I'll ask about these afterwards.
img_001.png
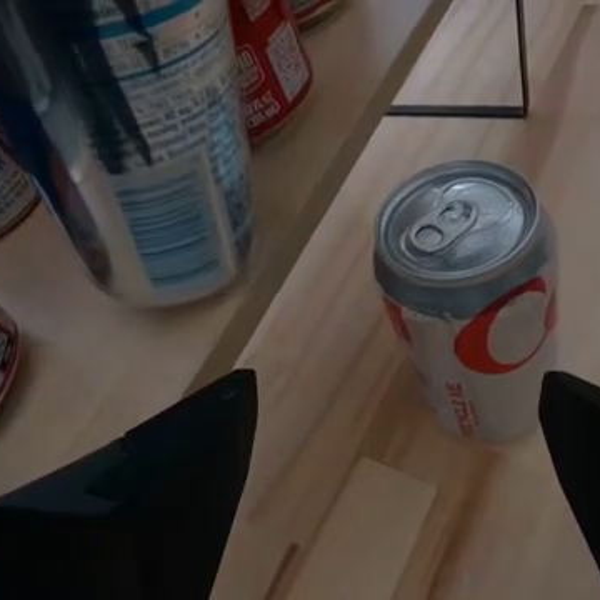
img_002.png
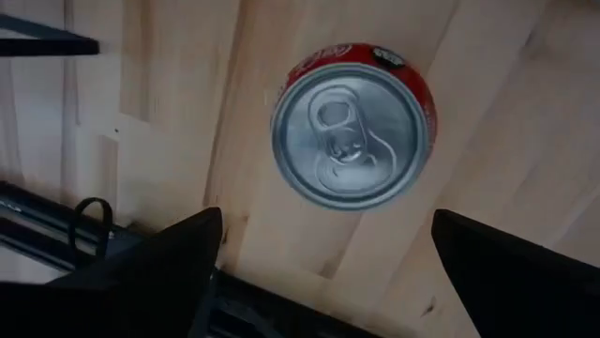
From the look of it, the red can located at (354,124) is 0.10 metres from the camera.
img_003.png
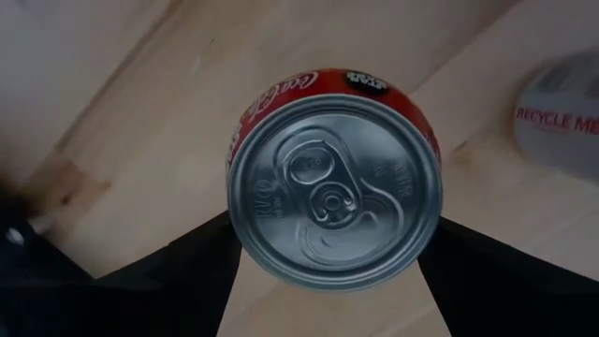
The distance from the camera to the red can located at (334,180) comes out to 0.08 metres.
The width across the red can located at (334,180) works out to 0.06 metres.
